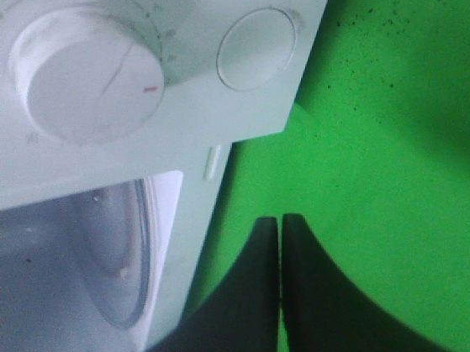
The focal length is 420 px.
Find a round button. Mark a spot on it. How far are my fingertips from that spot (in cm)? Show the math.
Where the fingertips would meet: pixel (270, 246), depth ≈ 12.0 cm
Round button: pixel (258, 44), depth ≈ 15.6 cm
Forward = object depth - fingertip depth = 15.6 - 12.0 = 3.6 cm
Right of the fingertips ≈ -0.4 cm
Down from the fingertips ≈ -6.6 cm
Total distance = √(forward² + right² + down²) = √(3.6² + (-0.4)² + (-6.6)²) = 7.5 cm
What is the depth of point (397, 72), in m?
0.162
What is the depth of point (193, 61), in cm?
14.6
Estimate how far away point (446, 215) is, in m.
0.153
